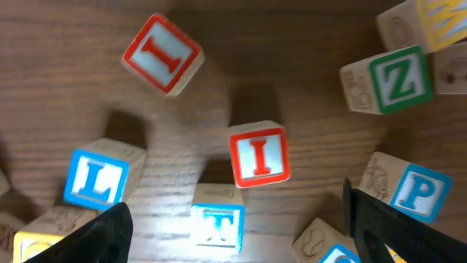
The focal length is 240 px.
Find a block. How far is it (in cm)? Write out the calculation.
Location: (163, 58)
Edges: (145, 80), (182, 32)
Apparent size = √((182 - 145)² + (80 - 32)²) = 61 px
Real size ≈ 3.0 cm
Distance from the camera = focal length · real size / apparent size = 240 · 3.0 / 61 = 11.8 cm
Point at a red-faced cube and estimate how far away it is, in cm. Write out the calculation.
Location: (257, 138)
Edges: (230, 157), (287, 150)
Apparent size = √((287 - 230)² + (157 - 150)²) = 57 px
Real size ≈ 3.1 cm
Distance from the camera = focal length · real size / apparent size = 240 · 3.1 / 57 = 13.1 cm
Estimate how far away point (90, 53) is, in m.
0.144
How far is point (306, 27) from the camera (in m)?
0.148
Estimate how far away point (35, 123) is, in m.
0.148
